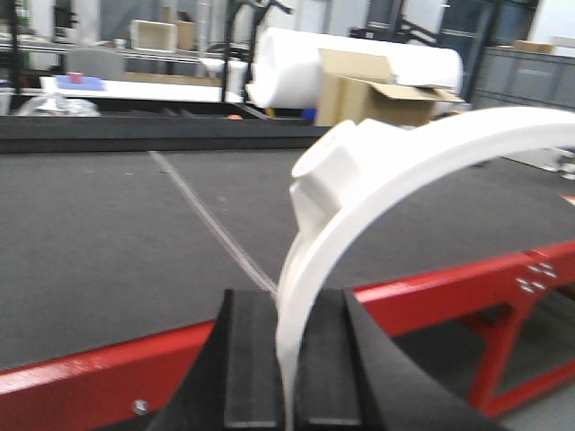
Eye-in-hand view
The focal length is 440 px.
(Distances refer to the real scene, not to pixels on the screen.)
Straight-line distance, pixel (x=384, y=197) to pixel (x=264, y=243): 80.7 centimeters.
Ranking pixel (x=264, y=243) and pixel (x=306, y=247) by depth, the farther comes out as pixel (x=264, y=243).
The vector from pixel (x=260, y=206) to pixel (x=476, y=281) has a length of 50.6 centimeters.
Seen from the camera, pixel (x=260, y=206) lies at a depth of 108.2 centimeters.
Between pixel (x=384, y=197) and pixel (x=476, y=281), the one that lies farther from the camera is pixel (x=476, y=281).
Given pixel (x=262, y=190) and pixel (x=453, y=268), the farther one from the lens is pixel (x=262, y=190).
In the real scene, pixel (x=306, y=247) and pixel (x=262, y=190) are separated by 109.0 centimeters, point to point.
